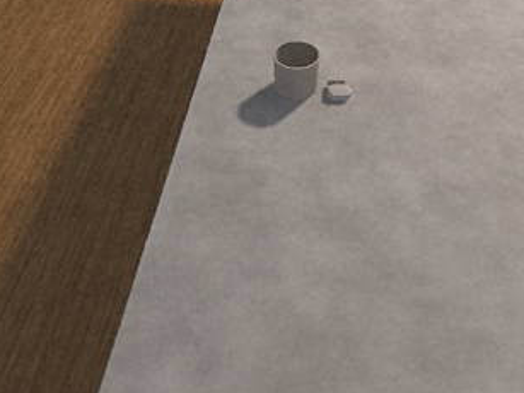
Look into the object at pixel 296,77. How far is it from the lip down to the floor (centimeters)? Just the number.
4.3

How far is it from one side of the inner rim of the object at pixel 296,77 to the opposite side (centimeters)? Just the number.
5.3

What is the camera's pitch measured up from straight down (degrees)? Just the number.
40

